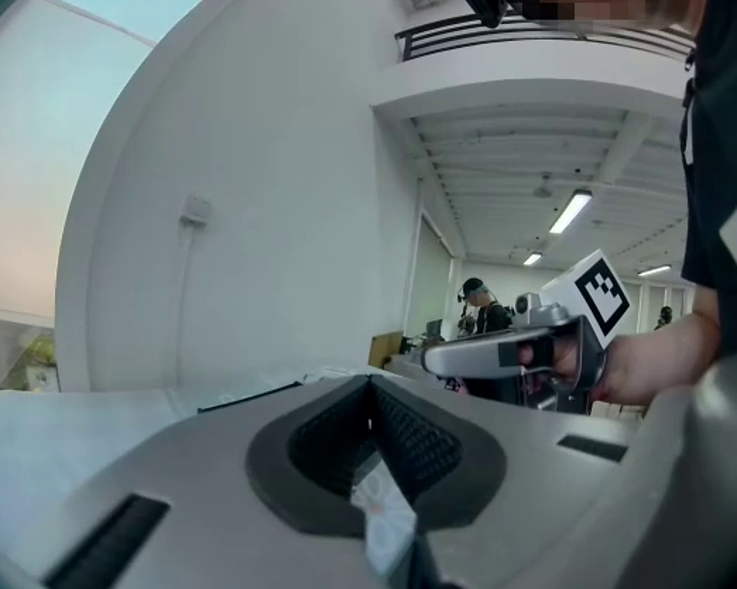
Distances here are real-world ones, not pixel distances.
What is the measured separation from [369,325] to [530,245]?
4013 mm

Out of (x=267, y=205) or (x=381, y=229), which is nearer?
(x=267, y=205)

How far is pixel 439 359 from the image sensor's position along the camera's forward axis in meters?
0.178

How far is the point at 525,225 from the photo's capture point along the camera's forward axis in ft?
9.734

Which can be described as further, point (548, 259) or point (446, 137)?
point (548, 259)

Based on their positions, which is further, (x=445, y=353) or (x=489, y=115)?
(x=489, y=115)

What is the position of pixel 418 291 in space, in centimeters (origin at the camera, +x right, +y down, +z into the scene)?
(74.7, -3.7, 313.7)

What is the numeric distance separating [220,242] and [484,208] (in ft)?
11.151

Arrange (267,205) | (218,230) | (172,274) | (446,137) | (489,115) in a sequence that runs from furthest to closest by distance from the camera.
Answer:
1. (446,137)
2. (489,115)
3. (267,205)
4. (218,230)
5. (172,274)

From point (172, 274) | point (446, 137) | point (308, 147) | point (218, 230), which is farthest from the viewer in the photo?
point (446, 137)

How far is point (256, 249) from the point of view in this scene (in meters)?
0.764

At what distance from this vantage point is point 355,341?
4.881ft

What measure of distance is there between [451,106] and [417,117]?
21.34 inches

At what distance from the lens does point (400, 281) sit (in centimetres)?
210.1

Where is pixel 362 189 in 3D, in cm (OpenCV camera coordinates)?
(-4.0, -69.3, 130.9)

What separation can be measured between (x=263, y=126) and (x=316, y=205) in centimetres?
44.4

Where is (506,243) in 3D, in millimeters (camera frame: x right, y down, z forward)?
(2881, -1013, 3934)

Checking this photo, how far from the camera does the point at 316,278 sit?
1083mm

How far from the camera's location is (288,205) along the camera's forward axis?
85.4 cm

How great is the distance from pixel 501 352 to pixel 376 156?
164.2cm

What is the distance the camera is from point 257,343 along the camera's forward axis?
2.701ft

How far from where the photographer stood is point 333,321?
1252 mm

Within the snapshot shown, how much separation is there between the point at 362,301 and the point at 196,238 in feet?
3.602
